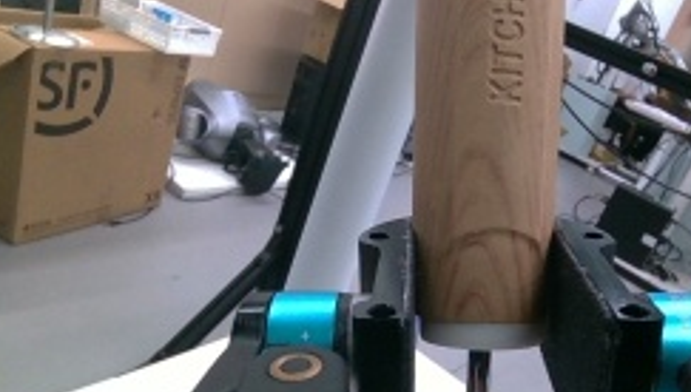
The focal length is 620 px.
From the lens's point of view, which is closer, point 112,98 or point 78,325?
point 78,325

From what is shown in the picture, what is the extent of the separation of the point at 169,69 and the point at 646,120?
3.85 meters

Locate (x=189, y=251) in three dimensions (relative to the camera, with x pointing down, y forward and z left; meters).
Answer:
(0.174, 1.963, 0.473)

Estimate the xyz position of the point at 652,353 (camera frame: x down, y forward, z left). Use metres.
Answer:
(0.019, 0.071, -0.038)

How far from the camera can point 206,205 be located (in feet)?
7.46

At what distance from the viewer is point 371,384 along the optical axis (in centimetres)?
7.9

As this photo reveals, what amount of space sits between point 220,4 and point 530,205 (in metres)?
3.09

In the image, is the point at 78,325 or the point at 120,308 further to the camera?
the point at 120,308

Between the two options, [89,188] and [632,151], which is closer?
[89,188]

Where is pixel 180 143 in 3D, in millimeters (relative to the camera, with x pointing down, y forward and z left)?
(-198, 2515, 629)

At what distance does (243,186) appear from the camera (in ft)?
8.04

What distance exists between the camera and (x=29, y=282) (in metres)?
1.60

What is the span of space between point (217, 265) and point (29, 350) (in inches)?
25.00

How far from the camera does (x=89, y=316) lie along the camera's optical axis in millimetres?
1552

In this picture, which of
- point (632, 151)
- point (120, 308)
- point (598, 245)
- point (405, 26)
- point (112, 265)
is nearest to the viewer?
point (598, 245)

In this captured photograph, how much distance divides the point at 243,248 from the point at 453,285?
2.03 metres

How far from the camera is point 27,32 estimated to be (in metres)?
1.60

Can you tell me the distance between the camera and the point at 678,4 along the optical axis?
4631 mm

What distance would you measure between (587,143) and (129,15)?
412.2 cm

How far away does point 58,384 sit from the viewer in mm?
1328

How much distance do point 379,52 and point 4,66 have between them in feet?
5.42

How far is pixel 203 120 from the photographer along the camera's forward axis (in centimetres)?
249.1

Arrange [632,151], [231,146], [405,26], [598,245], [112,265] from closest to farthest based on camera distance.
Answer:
[598,245] < [405,26] < [112,265] < [231,146] < [632,151]
